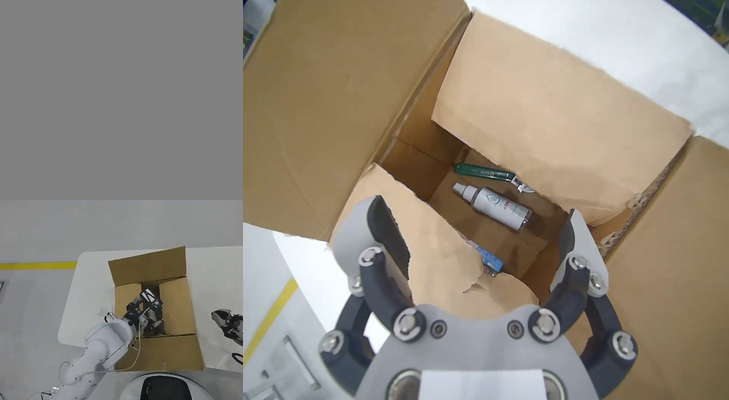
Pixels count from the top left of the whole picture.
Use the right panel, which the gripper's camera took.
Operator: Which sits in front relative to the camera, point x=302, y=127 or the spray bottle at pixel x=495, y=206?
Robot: Point x=302, y=127.
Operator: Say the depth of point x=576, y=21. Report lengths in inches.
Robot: 11.8 inches.
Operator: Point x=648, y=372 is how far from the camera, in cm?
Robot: 10.9 centimetres.
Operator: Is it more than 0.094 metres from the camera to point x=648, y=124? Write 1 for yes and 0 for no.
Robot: 1
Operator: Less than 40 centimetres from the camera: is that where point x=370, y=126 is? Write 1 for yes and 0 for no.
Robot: 1
